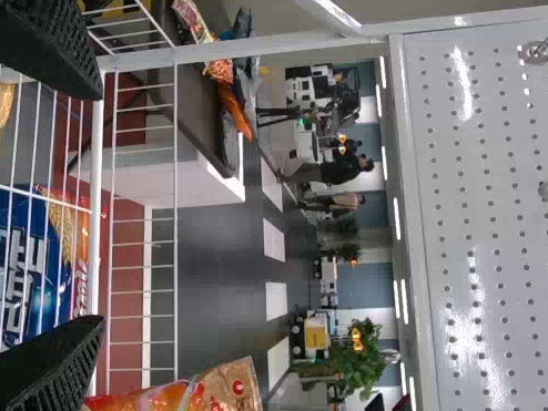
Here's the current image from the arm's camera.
[INFO] the spot at [514, 355] behind the spot at [78, 373] (depth): 25.3 centimetres
[INFO] the perforated panel located at [504, 230] z-depth: 41.5 centimetres
[INFO] measured depth of the spot at [71, 68]: 11.9 centimetres
[INFO] the spot at [435, 114] vs the spot at [37, 0] nearer: the spot at [37, 0]
